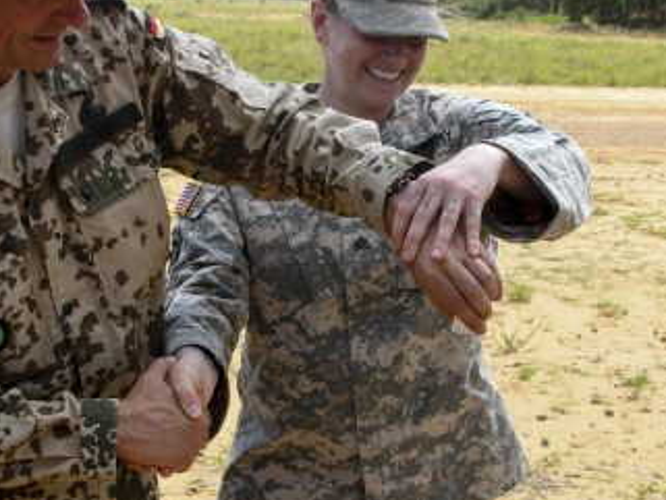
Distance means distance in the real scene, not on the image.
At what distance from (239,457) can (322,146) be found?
0.75m

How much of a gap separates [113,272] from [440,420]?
798mm

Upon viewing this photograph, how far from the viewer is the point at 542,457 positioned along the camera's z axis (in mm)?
5417

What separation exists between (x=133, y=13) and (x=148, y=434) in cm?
76

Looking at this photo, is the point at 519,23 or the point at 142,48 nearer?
the point at 142,48

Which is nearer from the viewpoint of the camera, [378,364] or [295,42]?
[378,364]

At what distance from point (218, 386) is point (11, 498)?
1.31 feet

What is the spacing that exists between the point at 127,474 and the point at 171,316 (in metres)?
0.29

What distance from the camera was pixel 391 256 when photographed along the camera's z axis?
7.82 ft

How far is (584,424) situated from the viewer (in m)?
5.79

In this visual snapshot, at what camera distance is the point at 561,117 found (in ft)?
61.9

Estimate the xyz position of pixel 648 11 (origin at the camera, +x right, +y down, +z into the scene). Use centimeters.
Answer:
(1726, -1306, 6563)

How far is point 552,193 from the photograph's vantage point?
2077 mm

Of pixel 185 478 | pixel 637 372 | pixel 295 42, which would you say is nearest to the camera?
pixel 185 478

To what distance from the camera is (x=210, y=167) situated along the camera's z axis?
2.16 m

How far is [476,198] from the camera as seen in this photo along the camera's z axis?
1951mm

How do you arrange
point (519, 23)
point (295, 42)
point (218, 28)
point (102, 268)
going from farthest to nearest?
point (519, 23), point (218, 28), point (295, 42), point (102, 268)

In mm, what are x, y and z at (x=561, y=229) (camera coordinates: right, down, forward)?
(401, -36, 2111)

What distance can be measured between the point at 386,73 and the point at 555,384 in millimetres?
4117

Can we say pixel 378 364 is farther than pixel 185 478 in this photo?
No

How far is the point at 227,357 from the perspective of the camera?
6.99 feet

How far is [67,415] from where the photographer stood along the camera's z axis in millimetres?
1762

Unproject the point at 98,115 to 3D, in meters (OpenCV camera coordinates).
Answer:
(-0.38, -0.22, 1.99)
